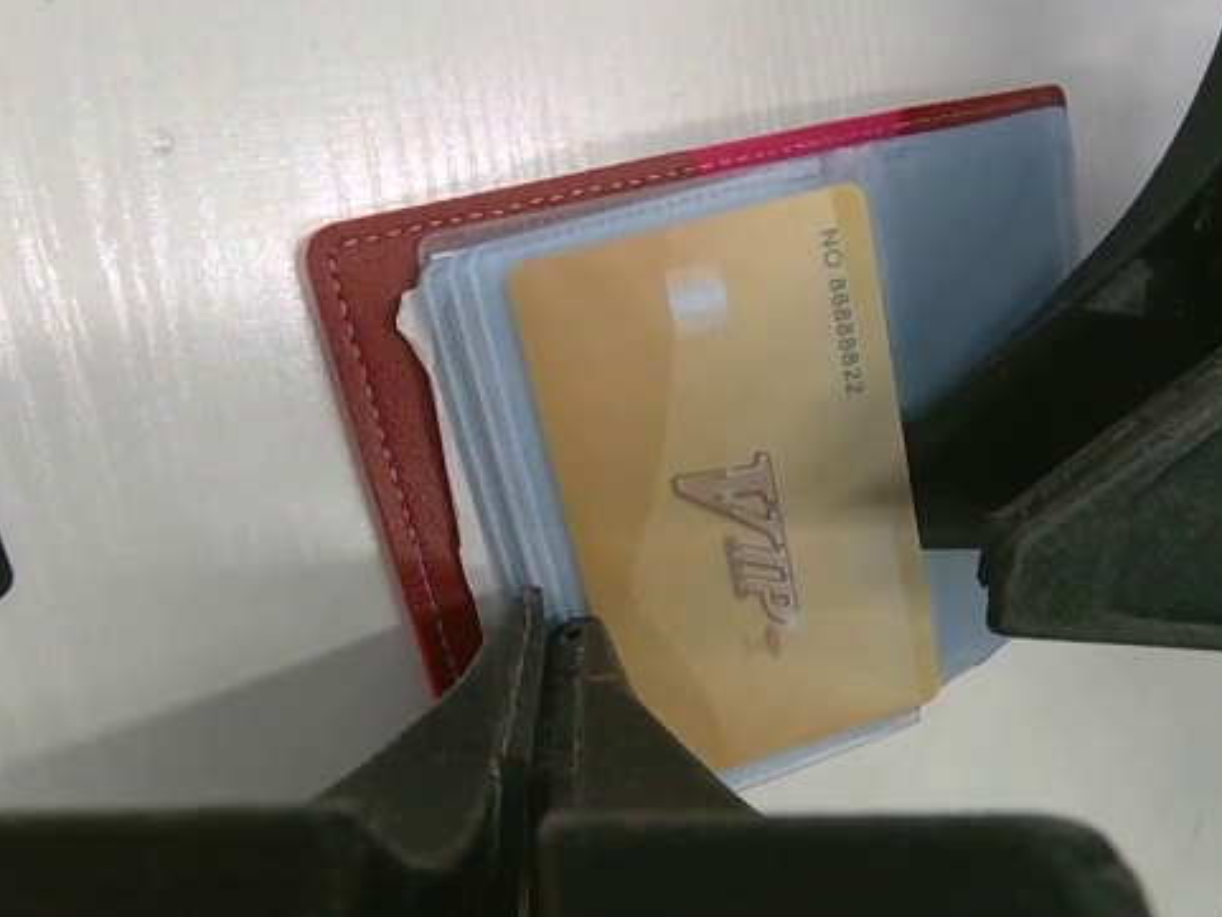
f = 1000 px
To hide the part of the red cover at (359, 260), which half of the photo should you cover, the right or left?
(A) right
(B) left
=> B
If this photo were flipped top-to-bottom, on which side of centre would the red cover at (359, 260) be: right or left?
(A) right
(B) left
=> B
